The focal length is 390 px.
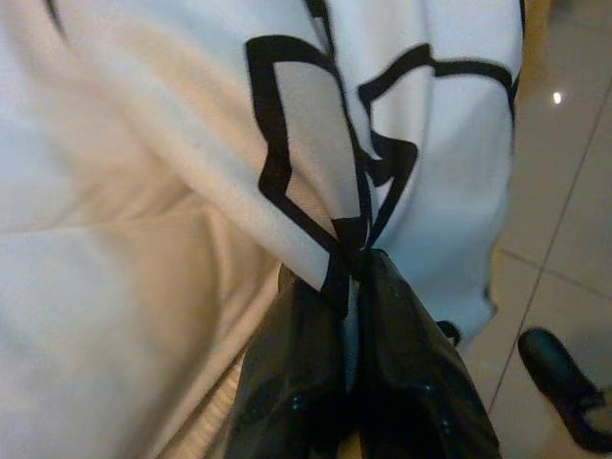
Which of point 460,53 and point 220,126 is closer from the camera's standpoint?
point 220,126

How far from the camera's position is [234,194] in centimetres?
6.8

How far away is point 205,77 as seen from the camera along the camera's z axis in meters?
0.069

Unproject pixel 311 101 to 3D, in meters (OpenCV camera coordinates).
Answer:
(0.000, -0.023, 0.072)

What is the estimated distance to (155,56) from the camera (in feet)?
0.232

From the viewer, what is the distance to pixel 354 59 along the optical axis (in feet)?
0.335

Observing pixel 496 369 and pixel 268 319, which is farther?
pixel 496 369

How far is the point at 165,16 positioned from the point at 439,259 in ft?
0.307

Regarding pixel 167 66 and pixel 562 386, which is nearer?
pixel 167 66

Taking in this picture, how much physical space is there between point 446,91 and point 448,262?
0.051m

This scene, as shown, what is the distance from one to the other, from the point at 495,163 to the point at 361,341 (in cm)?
8.5

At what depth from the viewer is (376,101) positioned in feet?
0.343

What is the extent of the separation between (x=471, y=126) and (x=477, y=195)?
0.021 meters

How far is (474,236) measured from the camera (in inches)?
4.88

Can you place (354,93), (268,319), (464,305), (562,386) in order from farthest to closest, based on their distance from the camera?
(562,386)
(464,305)
(354,93)
(268,319)

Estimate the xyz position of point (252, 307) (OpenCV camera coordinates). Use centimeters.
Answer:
(-1.6, 2.1, 10.6)

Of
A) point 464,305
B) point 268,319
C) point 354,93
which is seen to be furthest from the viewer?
point 464,305

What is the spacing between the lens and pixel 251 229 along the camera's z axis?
68mm

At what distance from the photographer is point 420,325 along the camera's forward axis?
67 millimetres

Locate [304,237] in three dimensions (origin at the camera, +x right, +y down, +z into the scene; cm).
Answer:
(-0.1, 0.1, 6.9)

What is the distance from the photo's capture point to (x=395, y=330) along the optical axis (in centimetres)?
6.6

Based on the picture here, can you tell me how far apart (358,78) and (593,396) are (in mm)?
713
